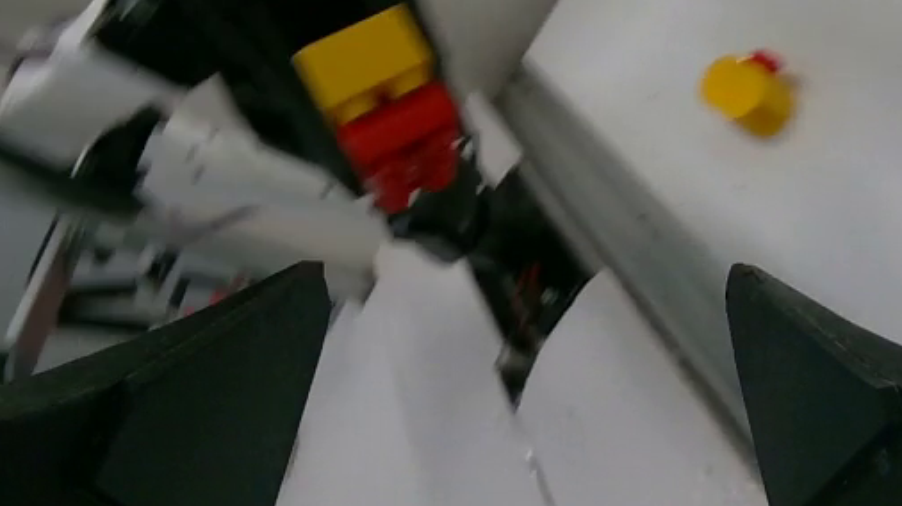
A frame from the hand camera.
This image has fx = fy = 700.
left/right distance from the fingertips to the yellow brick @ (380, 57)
0.045 m left.
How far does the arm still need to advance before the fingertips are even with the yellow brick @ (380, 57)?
0.078 m.
